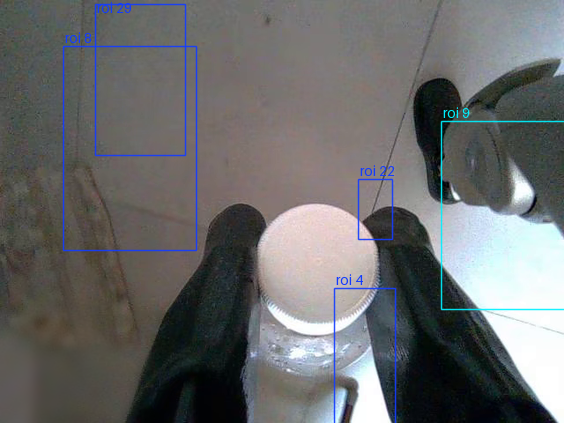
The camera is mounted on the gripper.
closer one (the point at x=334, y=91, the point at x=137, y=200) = point at x=334, y=91
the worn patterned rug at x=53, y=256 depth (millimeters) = 738
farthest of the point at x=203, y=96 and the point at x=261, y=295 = point at x=203, y=96
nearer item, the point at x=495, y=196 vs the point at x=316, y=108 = point at x=495, y=196
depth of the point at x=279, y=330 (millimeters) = 86
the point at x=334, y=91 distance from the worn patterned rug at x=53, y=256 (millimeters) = 648
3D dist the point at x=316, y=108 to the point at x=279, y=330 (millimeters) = 542
